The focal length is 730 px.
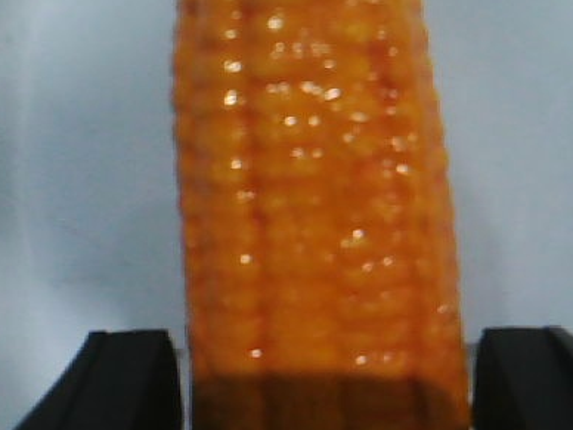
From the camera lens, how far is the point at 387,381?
0.092 metres

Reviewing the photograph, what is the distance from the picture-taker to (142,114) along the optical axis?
0.421ft

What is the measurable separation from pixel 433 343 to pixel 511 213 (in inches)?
1.57

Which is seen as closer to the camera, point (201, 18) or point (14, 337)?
point (201, 18)

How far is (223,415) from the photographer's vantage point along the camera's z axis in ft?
0.316

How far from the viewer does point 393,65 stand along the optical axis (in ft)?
0.307

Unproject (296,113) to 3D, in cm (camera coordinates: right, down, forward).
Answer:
(0.1, -1.3, 9.2)

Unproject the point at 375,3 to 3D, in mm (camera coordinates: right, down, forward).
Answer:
(12, -28, 94)

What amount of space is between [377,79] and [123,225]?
0.060m

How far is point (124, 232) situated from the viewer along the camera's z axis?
13.2 cm

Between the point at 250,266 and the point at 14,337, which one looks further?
the point at 14,337

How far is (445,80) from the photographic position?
0.122 m

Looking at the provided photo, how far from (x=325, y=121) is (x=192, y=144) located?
1.9cm

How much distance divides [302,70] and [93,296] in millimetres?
66

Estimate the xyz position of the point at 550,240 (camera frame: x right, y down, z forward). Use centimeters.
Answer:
(4.6, 0.4, 12.5)

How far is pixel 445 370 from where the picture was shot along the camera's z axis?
9.5 centimetres

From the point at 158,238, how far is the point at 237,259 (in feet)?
0.135

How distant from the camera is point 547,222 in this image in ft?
0.408

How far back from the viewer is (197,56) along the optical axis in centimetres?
9.7

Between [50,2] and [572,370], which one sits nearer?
[572,370]

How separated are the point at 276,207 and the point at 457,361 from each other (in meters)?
0.032
